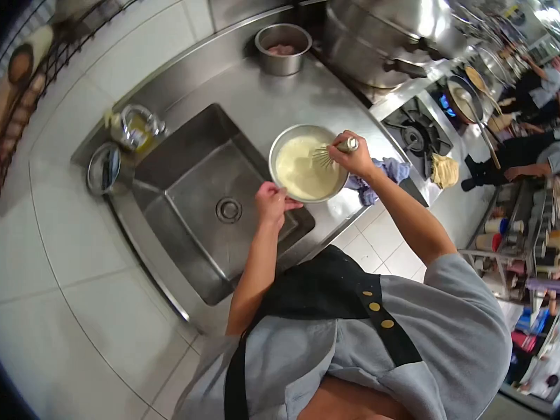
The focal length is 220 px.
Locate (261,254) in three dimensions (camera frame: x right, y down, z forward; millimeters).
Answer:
(-39, 92, 439)

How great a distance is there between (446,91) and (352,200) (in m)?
0.85

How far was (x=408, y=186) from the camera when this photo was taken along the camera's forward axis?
716mm

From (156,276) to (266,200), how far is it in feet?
1.35

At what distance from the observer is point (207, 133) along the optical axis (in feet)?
2.54

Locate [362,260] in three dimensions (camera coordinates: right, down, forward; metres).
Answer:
(0.589, 0.363, 1.450)

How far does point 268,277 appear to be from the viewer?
1.408 ft

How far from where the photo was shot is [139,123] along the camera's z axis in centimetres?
50.0

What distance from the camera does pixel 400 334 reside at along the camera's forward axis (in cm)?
18.3

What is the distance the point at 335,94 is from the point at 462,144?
711 mm

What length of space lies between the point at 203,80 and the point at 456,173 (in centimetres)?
107.6

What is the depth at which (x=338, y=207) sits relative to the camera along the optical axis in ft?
2.01

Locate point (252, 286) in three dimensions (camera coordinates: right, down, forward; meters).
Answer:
(-0.054, 0.150, 0.404)

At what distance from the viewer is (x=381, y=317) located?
225mm

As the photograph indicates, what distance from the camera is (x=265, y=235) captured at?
1.477ft

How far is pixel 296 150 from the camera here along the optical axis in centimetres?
57.1

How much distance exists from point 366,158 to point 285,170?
21.9cm
